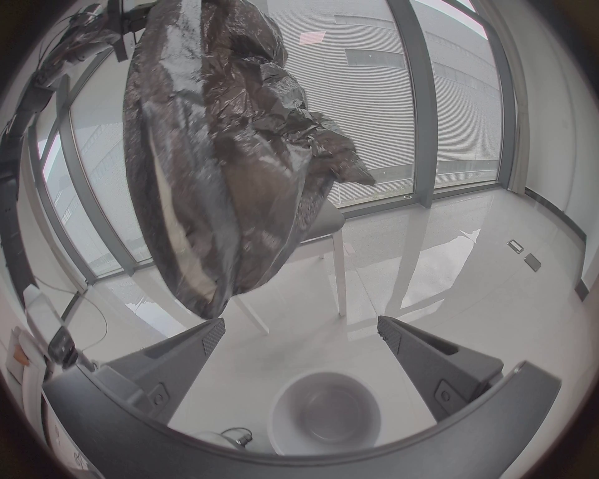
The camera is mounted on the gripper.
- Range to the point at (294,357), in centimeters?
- Roughly 51.5 centimeters
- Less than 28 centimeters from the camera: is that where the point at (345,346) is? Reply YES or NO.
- NO
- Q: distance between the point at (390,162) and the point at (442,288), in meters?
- Roughly 0.924 meters
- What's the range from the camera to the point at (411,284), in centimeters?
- Roughly 63.1 centimeters
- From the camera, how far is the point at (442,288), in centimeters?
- Roughly 56.1 centimeters
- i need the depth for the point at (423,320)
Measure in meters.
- Roughly 0.490 meters
